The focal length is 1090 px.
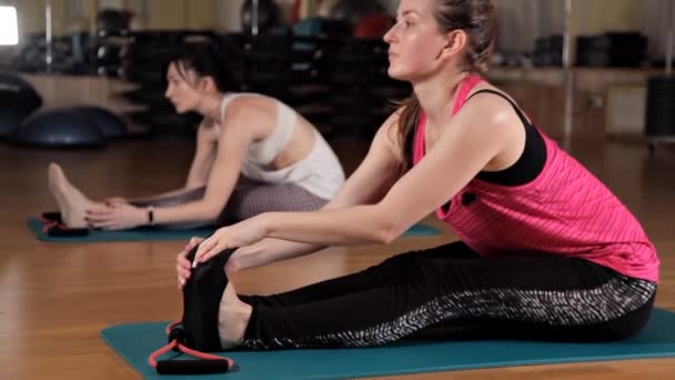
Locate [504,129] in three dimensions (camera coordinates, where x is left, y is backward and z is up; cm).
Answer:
(-30, -194, 11)

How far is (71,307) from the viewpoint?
258cm

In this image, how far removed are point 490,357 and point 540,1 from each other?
7296 millimetres

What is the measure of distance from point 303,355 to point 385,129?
0.49 metres

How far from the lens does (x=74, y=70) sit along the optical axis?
326 inches

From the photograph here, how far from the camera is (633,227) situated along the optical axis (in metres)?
2.18

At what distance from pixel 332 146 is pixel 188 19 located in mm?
3471

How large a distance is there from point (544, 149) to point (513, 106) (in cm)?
11

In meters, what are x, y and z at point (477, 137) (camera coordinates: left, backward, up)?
(-0.25, -1.91, 0.09)

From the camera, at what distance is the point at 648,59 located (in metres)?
8.62

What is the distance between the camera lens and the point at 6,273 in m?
3.00

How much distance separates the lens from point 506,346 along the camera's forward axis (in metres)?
2.20

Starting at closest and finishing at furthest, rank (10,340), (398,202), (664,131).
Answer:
(398,202), (10,340), (664,131)

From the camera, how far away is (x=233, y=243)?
186cm

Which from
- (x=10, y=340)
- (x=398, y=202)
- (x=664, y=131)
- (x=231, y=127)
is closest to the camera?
(x=398, y=202)

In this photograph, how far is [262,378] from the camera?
1889 mm

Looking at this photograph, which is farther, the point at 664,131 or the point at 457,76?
the point at 664,131

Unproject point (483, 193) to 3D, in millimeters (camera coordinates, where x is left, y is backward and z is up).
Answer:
(-278, -2072, -7)

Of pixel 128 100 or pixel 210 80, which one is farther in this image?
pixel 128 100

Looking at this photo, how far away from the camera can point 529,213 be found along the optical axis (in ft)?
6.88

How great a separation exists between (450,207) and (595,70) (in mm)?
6709

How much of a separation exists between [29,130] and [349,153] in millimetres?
2085

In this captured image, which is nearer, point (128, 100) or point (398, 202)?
point (398, 202)
